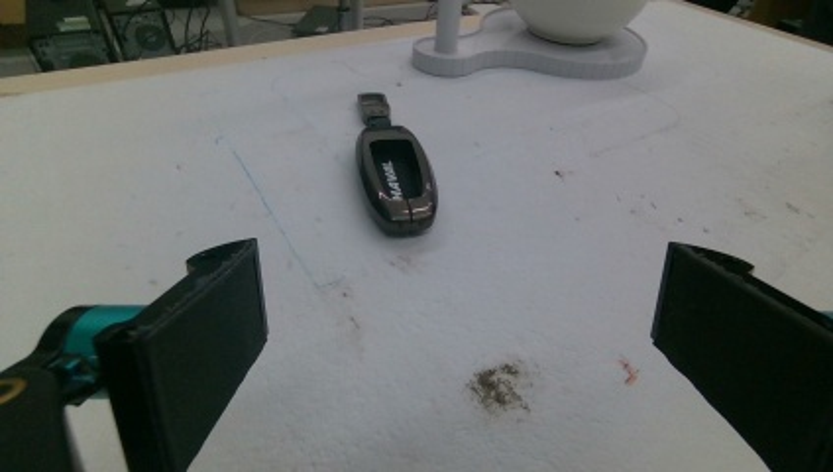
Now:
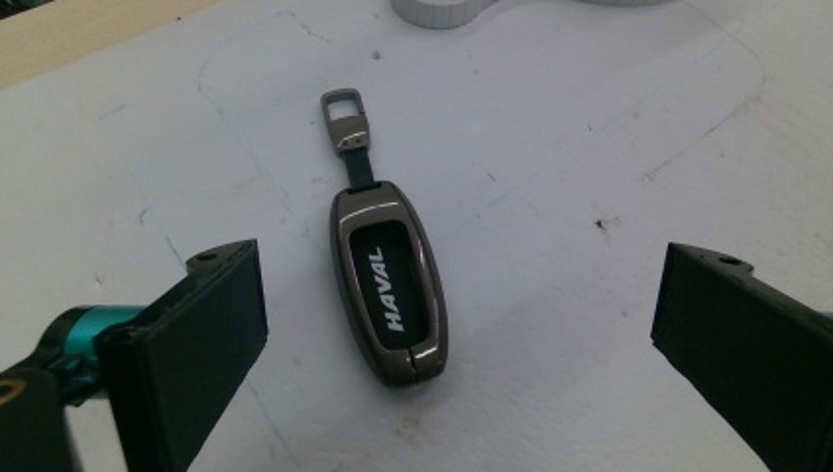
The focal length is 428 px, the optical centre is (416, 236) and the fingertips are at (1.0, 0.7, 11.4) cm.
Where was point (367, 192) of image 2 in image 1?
[385, 130]
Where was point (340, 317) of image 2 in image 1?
[356, 199]
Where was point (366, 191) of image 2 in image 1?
[385, 130]
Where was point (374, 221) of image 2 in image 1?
[389, 138]
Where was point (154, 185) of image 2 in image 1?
[230, 127]
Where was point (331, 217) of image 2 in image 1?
[357, 146]
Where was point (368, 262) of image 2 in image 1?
[381, 165]
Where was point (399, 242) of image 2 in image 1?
[406, 155]
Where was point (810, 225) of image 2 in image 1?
[721, 188]
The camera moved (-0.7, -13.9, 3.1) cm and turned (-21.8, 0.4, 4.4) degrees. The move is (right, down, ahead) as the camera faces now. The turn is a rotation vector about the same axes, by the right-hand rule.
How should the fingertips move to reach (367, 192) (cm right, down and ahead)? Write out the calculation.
In image 1: (385, 130)
Lens distortion: small
Corrected for the turn = (385, 130) rotated by (21.8, -0.4, -4.4) degrees = (359, -68)
Parallax in y = -68 - 192 = -260 px
Pixels from centre = -68 - 236 = -304 px
Depth = (focal length * move down - pixels from centre * move ahead) / parallax = (428 * (-13.9) - (-304) * 3.1) / (-260) = (-5949.2 - (-942.4)) / (-260) = -5006.8 / (-260) = 19.3 cm
Right of the camera = (x - centre x) * depth / focal length = (367 - 416) * 19.3 / 428 = -2.2 cm
Down from the camera = (y - centre y) * depth / focal length = (192 - 236) * 19.3 / 428 = -2.0 cm
From the fingertips = (right, down, depth) - fingertips = (-2.2, -2.0, 19.3) - (1.0, 0.7, 11.4) = (-3.2, -2.7, 7.9) cm
Between the fingers? no
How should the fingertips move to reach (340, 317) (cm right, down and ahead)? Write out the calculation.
In image 1: (356, 199)
Lens distortion: small
Corrected for the turn = (356, 199) rotated by (21.8, -0.4, -4.4) degrees = (336, 26)
Parallax in y = 26 - 317 = -291 px
Pixels from centre = 26 - 236 = -210 px
Depth = (focal length * move down - pixels from centre * move ahead) / parallax = (428 * (-13.9) - (-210) * 3.1) / (-291) = (-5949.2 - (-651)) / (-291) = -5298.2 / (-291) = 18.2 cm
Right of the camera = (x - centre x) * depth / focal length = (340 - 416) * 18.2 / 428 = -3.2 cm
Down from the camera = (y - centre y) * depth / focal length = (317 - 236) * 18.2 / 428 = 3.4 cm
From the fingertips = (right, down, depth) - fingertips = (-3.2, 3.4, 18.2) - (1.0, 0.7, 11.4) = (-4.2, 2.7, 6.8) cm
Between the fingers? no
